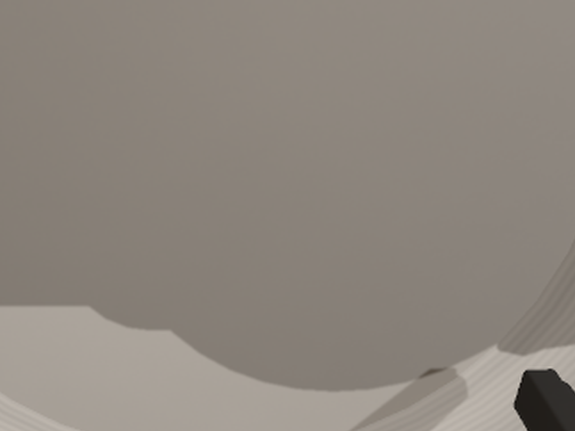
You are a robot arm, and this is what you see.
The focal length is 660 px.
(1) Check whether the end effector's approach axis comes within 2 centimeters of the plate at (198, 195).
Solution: no
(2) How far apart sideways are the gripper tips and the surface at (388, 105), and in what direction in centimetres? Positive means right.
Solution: 2.8
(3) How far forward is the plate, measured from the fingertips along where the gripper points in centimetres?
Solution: 1.5
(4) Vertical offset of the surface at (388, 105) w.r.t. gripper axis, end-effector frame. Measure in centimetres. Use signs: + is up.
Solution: 4.5
